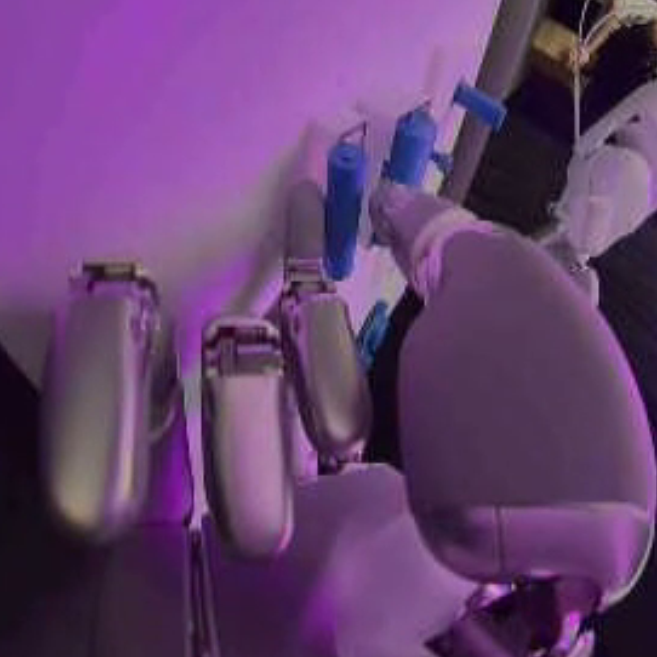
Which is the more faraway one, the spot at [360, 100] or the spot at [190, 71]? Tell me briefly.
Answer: Looks like the spot at [360, 100].
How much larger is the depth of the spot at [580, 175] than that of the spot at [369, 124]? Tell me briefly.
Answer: The spot at [580, 175] is 6.0 in farther back.
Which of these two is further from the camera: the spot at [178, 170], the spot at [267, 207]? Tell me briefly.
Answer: My answer is the spot at [267, 207].
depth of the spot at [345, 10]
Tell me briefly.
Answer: It's about 3.7 in away.
